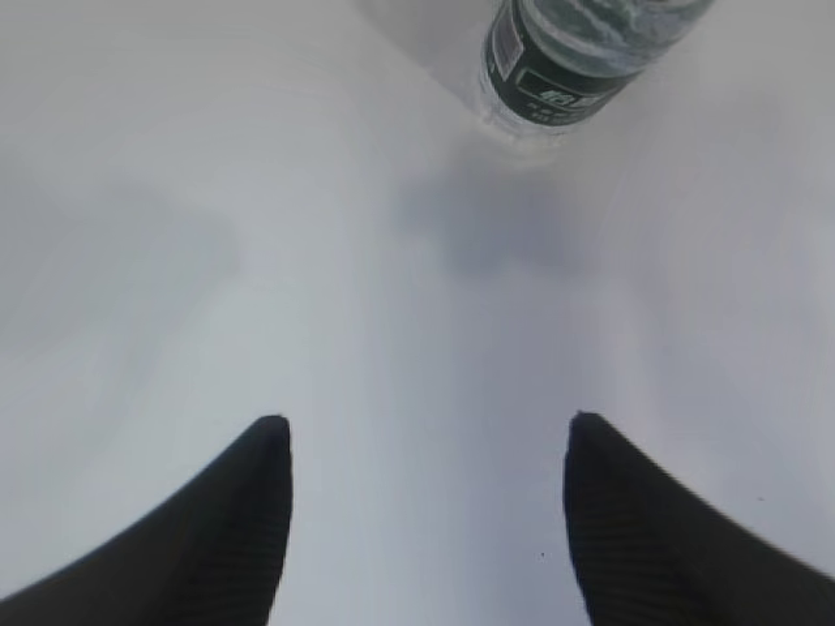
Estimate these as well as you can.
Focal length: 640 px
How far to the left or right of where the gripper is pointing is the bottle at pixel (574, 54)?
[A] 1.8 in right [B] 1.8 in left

[A] 1.8 in right

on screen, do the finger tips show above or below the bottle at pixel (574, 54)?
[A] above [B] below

[B] below

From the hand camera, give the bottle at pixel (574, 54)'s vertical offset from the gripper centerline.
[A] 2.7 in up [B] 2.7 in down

[A] 2.7 in up

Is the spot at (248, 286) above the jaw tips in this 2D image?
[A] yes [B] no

[A] yes

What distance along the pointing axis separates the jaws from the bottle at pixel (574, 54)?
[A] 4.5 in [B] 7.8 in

[A] 4.5 in

